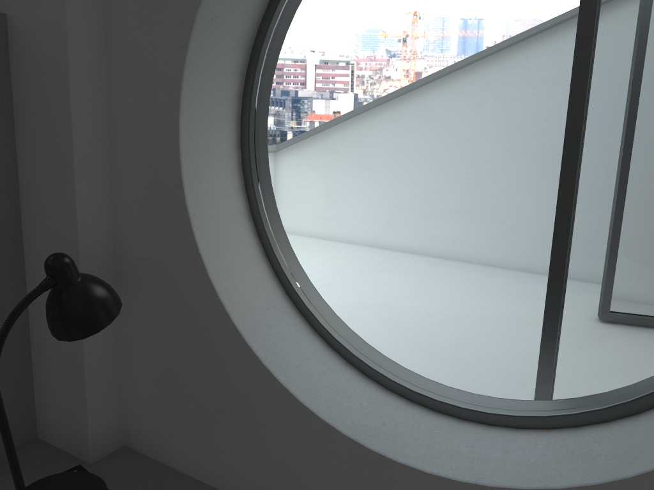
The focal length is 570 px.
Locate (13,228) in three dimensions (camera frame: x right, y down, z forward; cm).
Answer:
(-97, 0, 175)

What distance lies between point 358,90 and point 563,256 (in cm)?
1767

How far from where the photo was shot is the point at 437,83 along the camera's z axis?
68.6 ft

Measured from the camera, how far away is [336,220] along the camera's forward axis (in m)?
22.0

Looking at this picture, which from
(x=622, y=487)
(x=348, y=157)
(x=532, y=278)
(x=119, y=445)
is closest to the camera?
(x=622, y=487)

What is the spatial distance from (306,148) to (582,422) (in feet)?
68.7

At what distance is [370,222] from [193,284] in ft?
66.9

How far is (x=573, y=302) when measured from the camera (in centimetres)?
3477

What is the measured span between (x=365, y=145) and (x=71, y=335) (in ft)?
68.2

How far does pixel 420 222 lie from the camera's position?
21551 mm

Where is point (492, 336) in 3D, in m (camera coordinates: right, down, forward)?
(5.59, 3.68, 19.16)

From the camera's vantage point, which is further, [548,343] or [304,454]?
[548,343]

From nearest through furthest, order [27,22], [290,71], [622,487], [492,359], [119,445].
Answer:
[622,487], [27,22], [119,445], [492,359], [290,71]

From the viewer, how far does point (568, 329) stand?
34211 millimetres

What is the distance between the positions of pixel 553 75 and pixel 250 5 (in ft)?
66.7

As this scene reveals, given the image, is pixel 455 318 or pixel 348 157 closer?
pixel 455 318

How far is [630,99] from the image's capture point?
32.9 m

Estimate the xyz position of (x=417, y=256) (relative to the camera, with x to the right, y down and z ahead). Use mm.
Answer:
(3429, 1069, 21483)

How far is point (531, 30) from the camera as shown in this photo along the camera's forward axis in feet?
64.0

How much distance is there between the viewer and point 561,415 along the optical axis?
1388 mm

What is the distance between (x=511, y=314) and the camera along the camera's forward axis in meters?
19.5

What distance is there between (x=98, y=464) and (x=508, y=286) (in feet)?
64.8

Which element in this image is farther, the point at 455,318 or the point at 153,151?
the point at 455,318
